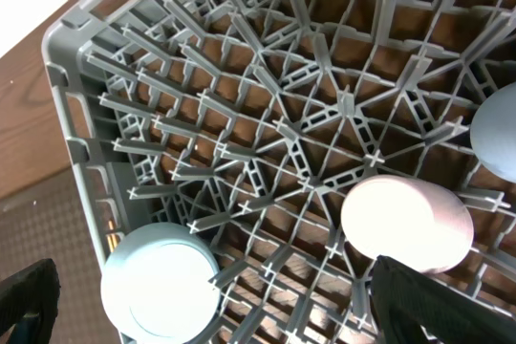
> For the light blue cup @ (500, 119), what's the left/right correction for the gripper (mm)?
right by 190 millimeters
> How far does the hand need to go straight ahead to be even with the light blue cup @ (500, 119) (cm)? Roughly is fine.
13 centimeters
